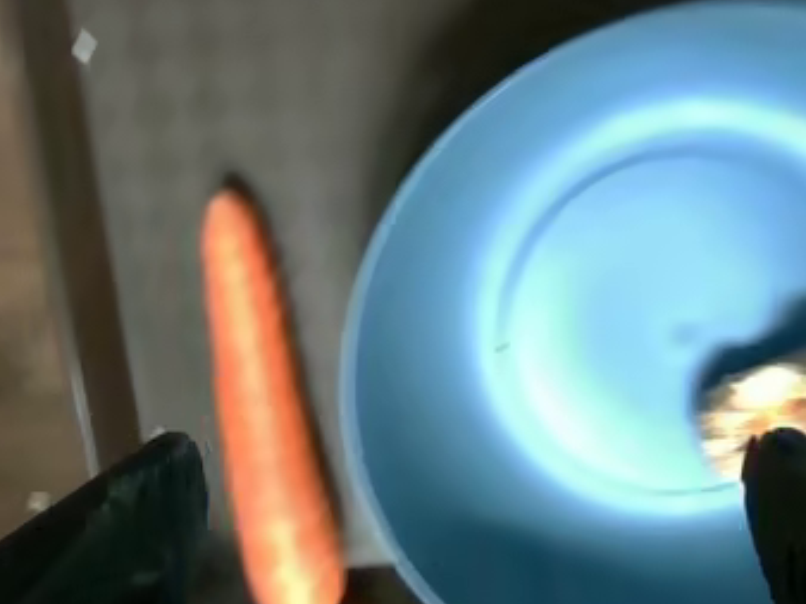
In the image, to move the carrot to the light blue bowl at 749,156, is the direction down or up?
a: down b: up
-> b: up
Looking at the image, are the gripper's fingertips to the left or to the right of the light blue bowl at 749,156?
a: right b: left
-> b: left
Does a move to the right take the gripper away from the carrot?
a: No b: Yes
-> b: Yes
